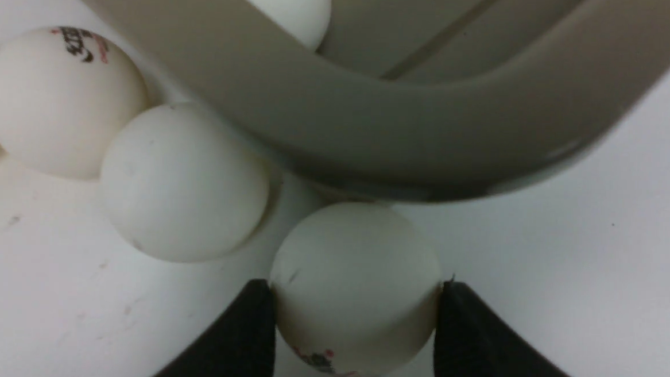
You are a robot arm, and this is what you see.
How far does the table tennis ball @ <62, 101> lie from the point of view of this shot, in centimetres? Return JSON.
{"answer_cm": 12.8}
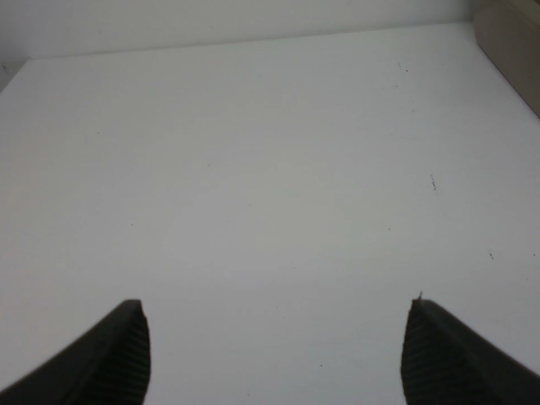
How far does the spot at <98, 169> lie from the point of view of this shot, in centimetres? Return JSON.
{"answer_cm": 39.4}
